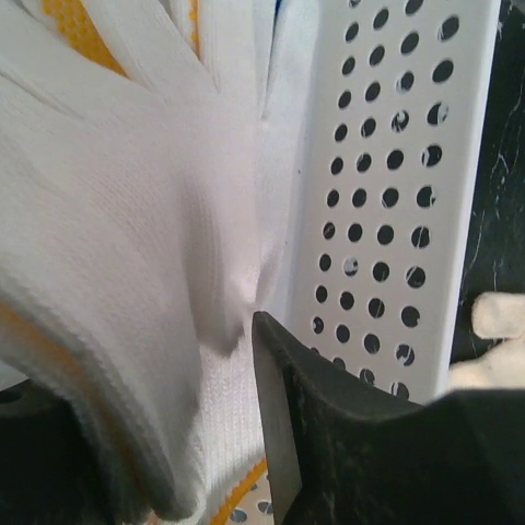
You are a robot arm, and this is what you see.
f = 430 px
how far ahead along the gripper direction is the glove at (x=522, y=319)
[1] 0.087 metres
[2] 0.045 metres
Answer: 1
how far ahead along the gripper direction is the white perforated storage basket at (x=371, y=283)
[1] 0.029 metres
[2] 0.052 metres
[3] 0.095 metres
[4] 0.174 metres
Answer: 1
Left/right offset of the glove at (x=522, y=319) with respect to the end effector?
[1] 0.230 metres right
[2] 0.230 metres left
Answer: 1
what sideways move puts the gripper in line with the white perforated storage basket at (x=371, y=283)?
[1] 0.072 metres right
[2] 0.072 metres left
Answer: 1
